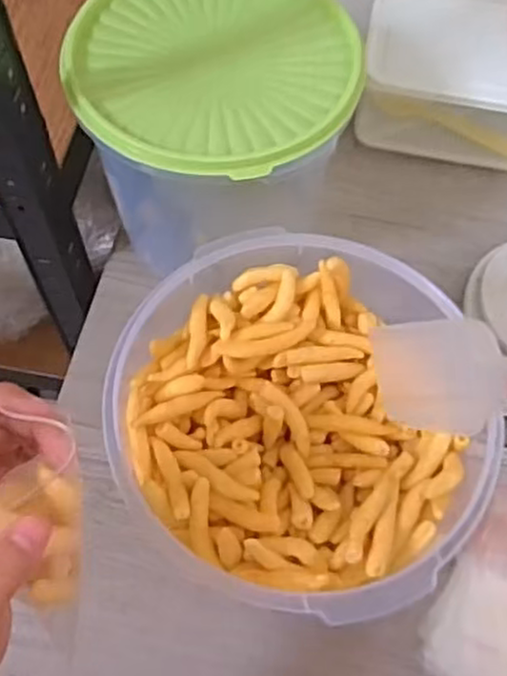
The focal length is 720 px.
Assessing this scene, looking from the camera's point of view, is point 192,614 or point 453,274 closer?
point 192,614

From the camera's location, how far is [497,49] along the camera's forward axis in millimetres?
654

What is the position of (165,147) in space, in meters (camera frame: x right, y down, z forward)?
(-0.057, -0.124, 0.466)

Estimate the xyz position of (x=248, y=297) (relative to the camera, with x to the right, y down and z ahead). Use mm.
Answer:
(-3, -25, 445)

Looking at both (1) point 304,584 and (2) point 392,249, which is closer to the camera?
(1) point 304,584

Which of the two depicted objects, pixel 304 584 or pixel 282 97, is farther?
pixel 282 97

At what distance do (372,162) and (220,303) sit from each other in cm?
32.8

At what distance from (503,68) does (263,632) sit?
0.517 meters

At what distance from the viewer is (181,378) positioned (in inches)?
16.06

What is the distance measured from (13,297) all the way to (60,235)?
31.2 cm

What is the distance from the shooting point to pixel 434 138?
2.290 feet

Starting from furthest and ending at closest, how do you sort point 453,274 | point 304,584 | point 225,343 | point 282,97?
point 453,274 → point 282,97 → point 225,343 → point 304,584

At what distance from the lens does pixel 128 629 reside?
50.6cm

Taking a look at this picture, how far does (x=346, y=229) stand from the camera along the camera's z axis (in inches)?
25.63

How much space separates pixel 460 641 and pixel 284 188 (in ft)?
1.227

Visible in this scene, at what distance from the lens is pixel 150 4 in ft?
1.747

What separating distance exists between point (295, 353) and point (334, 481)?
0.077m

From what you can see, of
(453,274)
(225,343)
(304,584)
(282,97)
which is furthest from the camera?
(453,274)

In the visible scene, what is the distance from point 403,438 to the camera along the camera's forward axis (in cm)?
42.2

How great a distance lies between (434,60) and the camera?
65.6 cm

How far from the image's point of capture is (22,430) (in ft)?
0.938

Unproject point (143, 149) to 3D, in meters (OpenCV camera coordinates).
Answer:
(-0.071, -0.122, 0.463)

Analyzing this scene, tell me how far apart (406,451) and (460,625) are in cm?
15.5
